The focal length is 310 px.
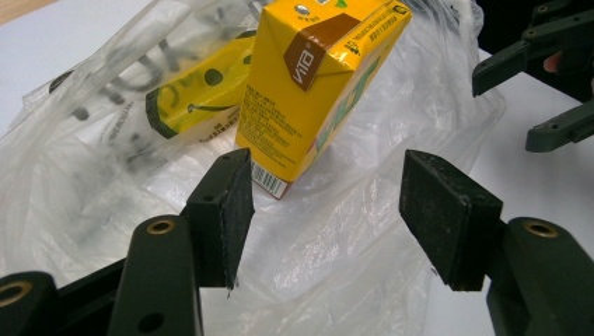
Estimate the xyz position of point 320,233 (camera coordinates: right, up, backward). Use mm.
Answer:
(14, -39, -184)

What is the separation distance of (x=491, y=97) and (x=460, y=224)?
0.939 feet

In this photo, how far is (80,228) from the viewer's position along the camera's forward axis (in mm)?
146

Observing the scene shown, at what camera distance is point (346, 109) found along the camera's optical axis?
0.525 feet

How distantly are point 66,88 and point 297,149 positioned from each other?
10.4 centimetres

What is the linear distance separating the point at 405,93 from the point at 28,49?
0.278 metres

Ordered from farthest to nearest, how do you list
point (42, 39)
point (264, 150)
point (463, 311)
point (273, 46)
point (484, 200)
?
1. point (42, 39)
2. point (463, 311)
3. point (264, 150)
4. point (273, 46)
5. point (484, 200)

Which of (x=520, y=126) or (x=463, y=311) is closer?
(x=463, y=311)

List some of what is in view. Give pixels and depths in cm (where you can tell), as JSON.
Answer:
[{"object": "yellow drink carton", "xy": [318, 84], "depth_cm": 11.5}, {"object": "clear plastic bag", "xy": [329, 245]}]

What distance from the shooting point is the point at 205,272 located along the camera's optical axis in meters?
0.074

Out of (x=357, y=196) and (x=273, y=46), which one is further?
(x=357, y=196)

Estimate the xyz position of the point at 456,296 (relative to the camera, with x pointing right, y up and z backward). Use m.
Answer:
(0.098, -0.079, -0.187)

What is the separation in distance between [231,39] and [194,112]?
56mm

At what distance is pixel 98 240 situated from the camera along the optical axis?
0.483 feet

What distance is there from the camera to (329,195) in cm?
19.9

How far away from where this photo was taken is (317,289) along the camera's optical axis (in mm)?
167

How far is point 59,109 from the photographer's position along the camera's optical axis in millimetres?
128

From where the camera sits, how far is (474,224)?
70mm
